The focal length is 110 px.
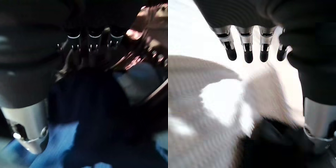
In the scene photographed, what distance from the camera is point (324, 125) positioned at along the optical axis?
7.0 cm

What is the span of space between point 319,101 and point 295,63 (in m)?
0.027

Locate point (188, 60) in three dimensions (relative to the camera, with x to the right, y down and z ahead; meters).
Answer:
(-0.079, -0.029, 0.138)

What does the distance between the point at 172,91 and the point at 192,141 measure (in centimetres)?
5.9

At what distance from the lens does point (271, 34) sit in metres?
0.116

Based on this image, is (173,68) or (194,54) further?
(194,54)

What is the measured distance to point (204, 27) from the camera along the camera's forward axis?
6.73 inches

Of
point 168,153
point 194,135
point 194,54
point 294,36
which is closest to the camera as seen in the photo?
point 294,36

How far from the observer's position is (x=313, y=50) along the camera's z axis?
0.051 m

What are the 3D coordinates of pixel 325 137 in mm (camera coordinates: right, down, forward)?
(51, 37, 75)

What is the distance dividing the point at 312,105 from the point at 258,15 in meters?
0.063

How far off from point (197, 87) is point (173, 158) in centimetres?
7.8

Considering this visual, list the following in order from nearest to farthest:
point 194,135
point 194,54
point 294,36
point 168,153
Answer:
point 294,36
point 168,153
point 194,135
point 194,54

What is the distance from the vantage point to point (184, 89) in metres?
0.127

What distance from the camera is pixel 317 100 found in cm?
6.4

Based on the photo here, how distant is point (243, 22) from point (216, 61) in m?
0.112

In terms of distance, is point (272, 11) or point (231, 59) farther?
point (231, 59)

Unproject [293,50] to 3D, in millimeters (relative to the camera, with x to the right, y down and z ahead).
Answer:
(22, -18, 60)

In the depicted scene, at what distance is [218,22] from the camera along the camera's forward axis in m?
0.075

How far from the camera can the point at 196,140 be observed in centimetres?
12.1

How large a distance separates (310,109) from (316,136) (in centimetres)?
2.4

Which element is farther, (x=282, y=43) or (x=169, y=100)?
(x=169, y=100)

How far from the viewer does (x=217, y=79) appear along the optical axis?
16.3 centimetres
